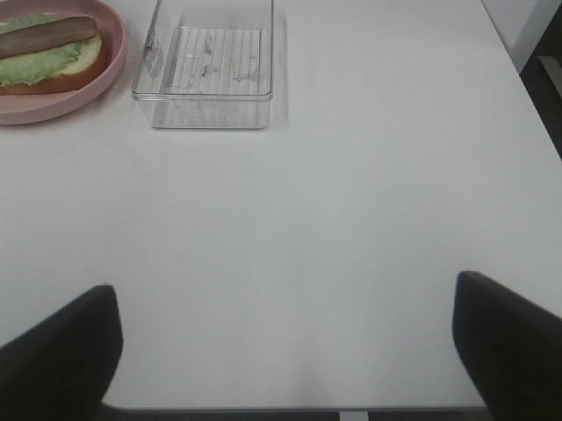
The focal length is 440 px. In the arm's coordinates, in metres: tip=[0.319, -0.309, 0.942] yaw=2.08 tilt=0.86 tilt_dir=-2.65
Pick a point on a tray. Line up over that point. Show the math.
Tray: at (211, 74)
Where the gripper would land: (269, 386)
Gap right in the picture ≈ -0.065 m
Gap up in the picture ≈ 0.327 m
Picture right, in the arm's axes = (cos(yaw), sin(yaw)) = (cos(2.08), sin(2.08)) = (-0.487, 0.873)
Picture up, in the arm's axes = (-sin(yaw), cos(yaw)) = (-0.873, -0.487)
Move = gap right · picture right + gap up · picture up = -0.065 · (-0.487, 0.873) + 0.327 · (-0.873, -0.487) = (-0.254, -0.216) m
New position = tip + move = (0.319, -0.309) + (-0.254, -0.216) = (0.065, -0.525) m
Length of the move = √((-0.254)² + (-0.216)²) = 0.333 m
Lined up to begin with (within 0.02 m)? 0.333 ≥ 0.02, so no
